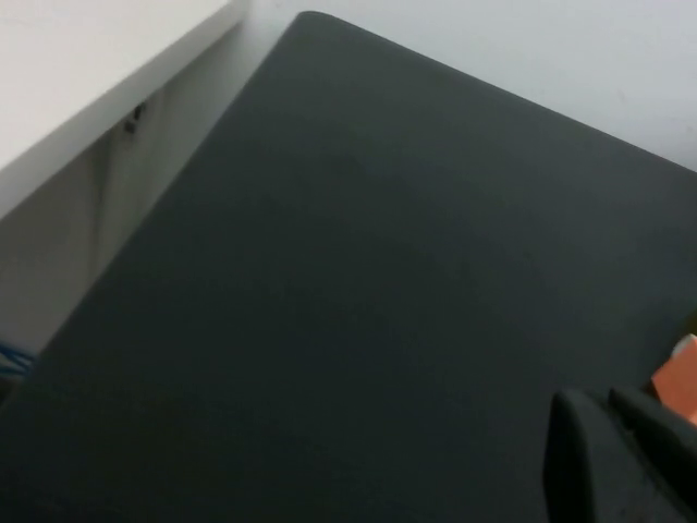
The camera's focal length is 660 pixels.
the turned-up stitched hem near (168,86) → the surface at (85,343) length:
No turned-up stitched hem visible.
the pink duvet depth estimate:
Not found.
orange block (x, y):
(682,375)
